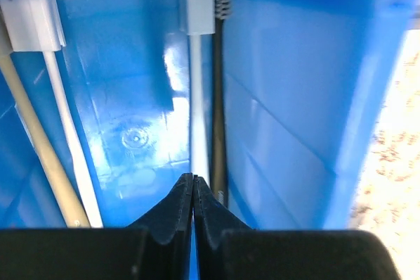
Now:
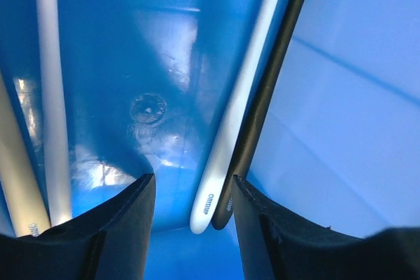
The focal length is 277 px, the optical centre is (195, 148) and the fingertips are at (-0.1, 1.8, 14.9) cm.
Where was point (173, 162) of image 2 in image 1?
[166, 172]
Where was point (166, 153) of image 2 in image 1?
[158, 165]
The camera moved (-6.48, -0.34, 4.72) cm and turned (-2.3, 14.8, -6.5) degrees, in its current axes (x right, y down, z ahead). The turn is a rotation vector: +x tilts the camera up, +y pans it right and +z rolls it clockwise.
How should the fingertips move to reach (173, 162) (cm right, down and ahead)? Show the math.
In image 1: (166, 172)
Lens distortion: small
Corrected for the turn = (166, 172) rotated by (2.3, -14.8, 6.5) degrees = (88, 154)
Disparity in x = 88 - 173 = -85 px
Pixels from centre = 88 - 195 = -107 px
Depth = (focal length * move right - pixels from centre * move ahead) / disparity = (277 * (-6.48) - (-107) * 4.72) / (-85) = (-1794.96 - (-505.04)) / (-85) = -1289.92 / (-85) = 15.2 cm
Right of the camera = (x - centre x) * depth / focal length = (173 - 195) * 15.2 / 277 = -1.2 cm
Down from the camera = (y - centre y) * depth / focal length = (162 - 148) * 15.2 / 277 = 0.8 cm
Offset = (right, down, depth) - fingertips = (-1.2, 0.8, 15.2) - (-0.1, 1.8, 14.9) = (-1.1, -1.0, 0.3) cm
If I closed now, would that point be between the fingertips? maybe
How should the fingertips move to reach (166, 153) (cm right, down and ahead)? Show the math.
In image 1: (158, 165)
Lens distortion: small
Corrected for the turn = (158, 165) rotated by (2.3, -14.8, 6.5) degrees = (80, 146)
Disparity in x = 80 - 166 = -86 px
Pixels from centre = 80 - 195 = -115 px
Depth = (focal length * move right - pixels from centre * move ahead) / disparity = (277 * (-6.48) - (-115) * 4.72) / (-86) = (-1794.96 - (-542.8)) / (-86) = -1252.16 / (-86) = 14.6 cm
Right of the camera = (x - centre x) * depth / focal length = (166 - 195) * 14.6 / 277 = -1.5 cm
Down from the camera = (y - centre y) * depth / focal length = (153 - 148) * 14.6 / 277 = 0.3 cm
Offset = (right, down, depth) - fingertips = (-1.5, 0.3, 14.6) - (-0.1, 1.8, 14.9) = (-1.4, -1.5, -0.3) cm
If I closed now, would that point be between the fingertips? maybe
